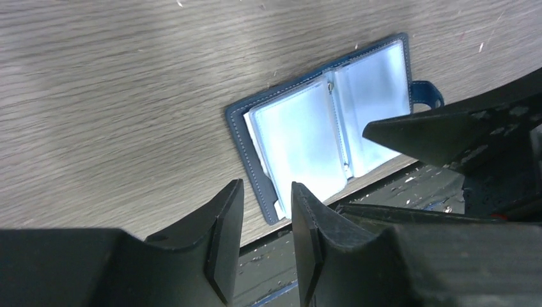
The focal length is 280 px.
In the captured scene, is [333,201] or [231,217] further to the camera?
[333,201]

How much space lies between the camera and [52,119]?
0.139 m

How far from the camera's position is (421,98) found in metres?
0.240

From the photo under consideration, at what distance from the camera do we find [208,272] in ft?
0.227

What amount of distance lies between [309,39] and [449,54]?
6.05 inches

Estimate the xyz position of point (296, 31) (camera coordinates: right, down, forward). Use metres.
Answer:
(0.017, -0.081, 0.181)

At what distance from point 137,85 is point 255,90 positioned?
0.070 meters

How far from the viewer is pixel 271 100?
0.593ft

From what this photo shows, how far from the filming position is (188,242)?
0.069m

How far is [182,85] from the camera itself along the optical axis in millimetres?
161

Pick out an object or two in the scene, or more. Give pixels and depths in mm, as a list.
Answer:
- card holder [319,127]: 202 mm

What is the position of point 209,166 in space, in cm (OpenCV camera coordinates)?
(-4.1, 0.8, 18.5)

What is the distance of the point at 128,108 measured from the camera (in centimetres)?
15.3

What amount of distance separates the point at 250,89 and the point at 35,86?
111mm

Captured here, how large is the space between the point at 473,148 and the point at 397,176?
0.112m

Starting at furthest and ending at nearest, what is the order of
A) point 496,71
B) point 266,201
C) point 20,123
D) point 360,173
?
point 496,71 → point 360,173 → point 266,201 → point 20,123

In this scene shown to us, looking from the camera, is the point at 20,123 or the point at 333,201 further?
the point at 333,201

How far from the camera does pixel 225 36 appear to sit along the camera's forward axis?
6.41 inches
